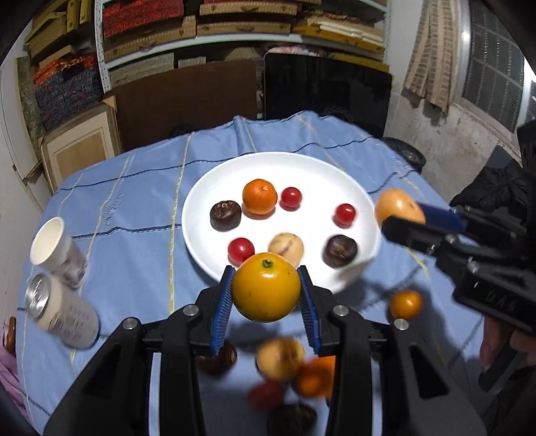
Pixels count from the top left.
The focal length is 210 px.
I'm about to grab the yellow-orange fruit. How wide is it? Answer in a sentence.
To fit around the yellow-orange fruit, the fingers should spread 1.4 inches.
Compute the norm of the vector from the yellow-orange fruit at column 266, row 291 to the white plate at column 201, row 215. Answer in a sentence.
Measured in 3D, the distance from the yellow-orange fruit to the white plate is 7.8 inches.
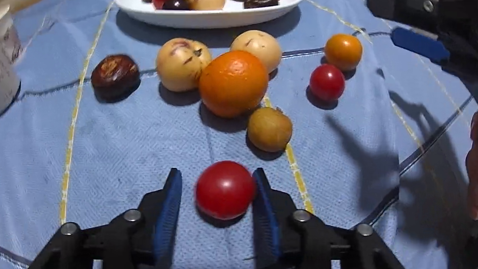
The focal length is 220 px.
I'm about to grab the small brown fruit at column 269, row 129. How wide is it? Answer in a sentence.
To fit around the small brown fruit at column 269, row 129, the fingers should spread 1.1 inches.
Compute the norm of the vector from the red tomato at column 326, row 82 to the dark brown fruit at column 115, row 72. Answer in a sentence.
Measured in 3D, the distance from the red tomato to the dark brown fruit at column 115, row 72 is 6.4 inches.
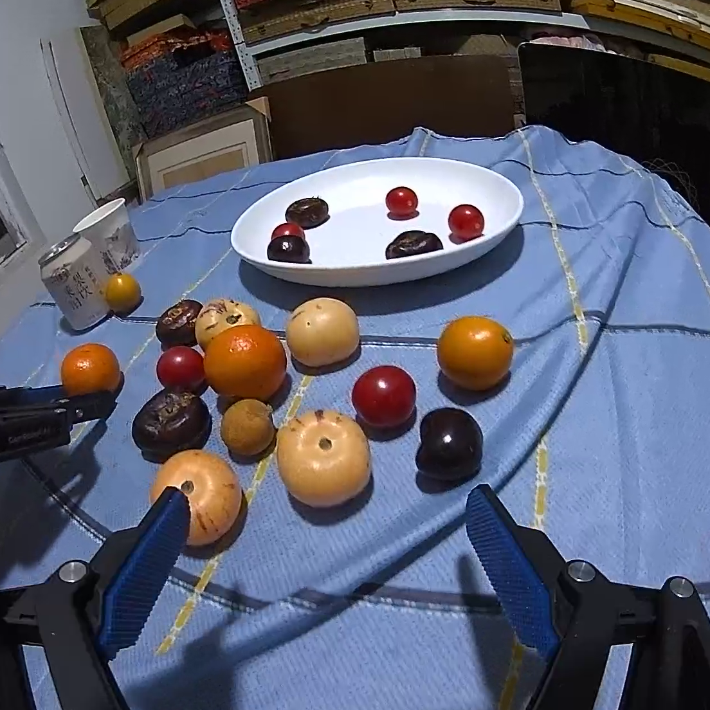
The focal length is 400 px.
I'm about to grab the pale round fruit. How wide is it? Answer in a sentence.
To fit around the pale round fruit, the fingers should spread 1.5 inches.
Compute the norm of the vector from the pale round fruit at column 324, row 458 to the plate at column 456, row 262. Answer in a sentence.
Measured in 3D, the distance from the pale round fruit to the plate is 6.4 inches.
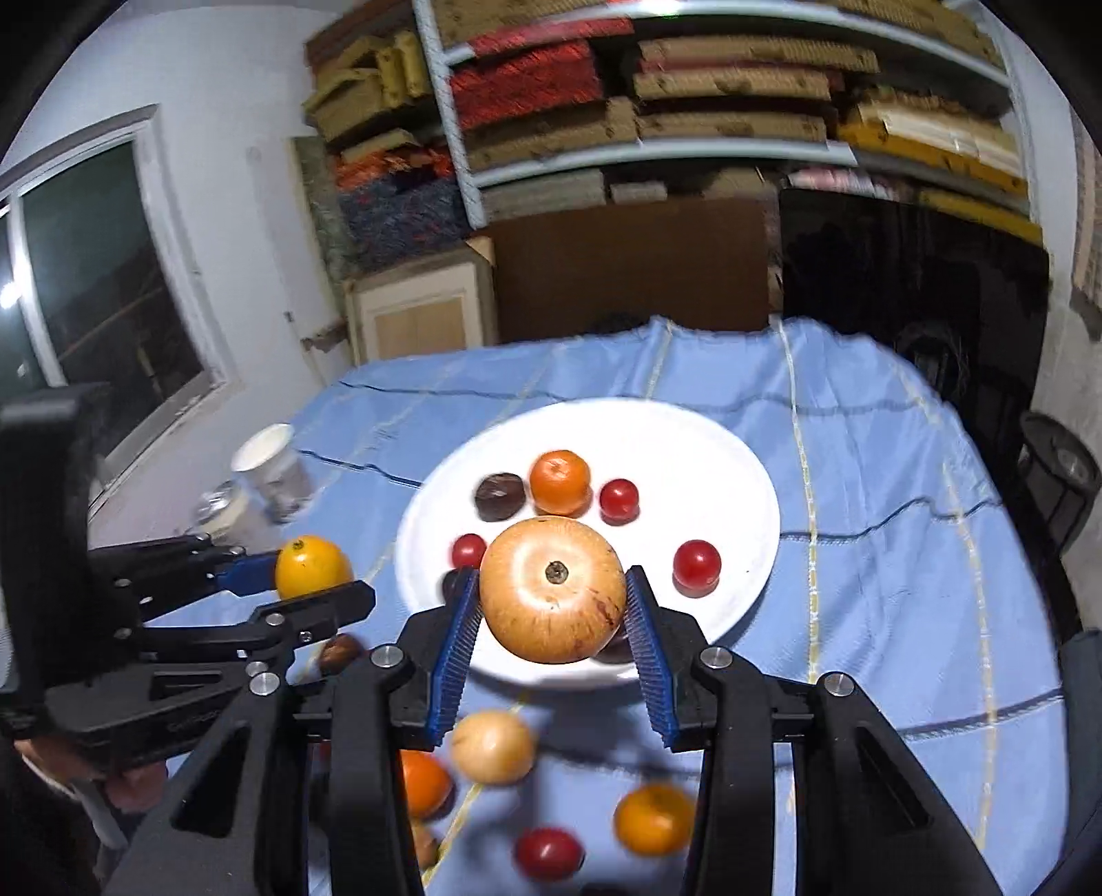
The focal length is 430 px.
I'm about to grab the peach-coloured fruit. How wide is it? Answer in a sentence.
To fit around the peach-coloured fruit, the fingers should spread 1.5 inches.
